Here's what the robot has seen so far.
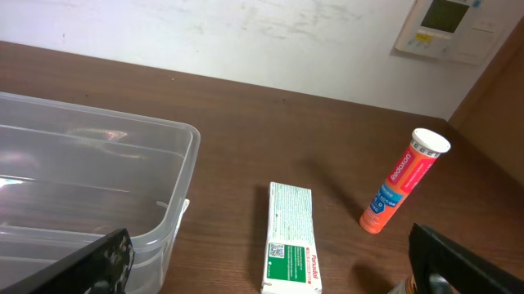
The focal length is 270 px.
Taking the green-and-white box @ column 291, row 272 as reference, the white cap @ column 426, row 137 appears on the right side in the photo.
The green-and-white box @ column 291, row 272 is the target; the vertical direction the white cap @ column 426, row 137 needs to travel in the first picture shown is down.
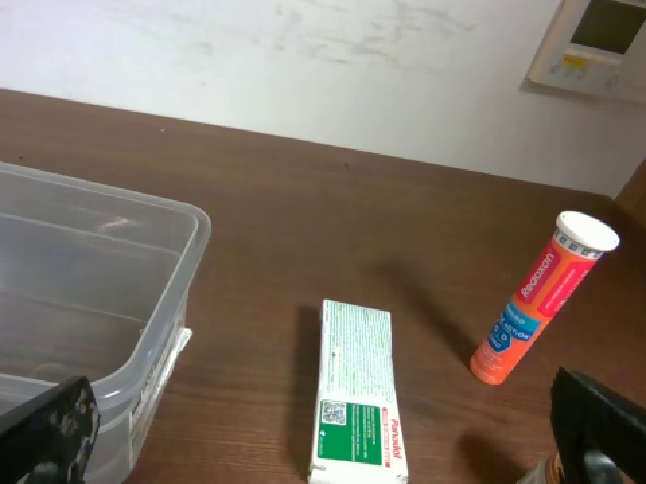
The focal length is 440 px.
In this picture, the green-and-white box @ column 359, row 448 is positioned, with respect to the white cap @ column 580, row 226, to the left.
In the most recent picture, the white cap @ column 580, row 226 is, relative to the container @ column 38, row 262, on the right.
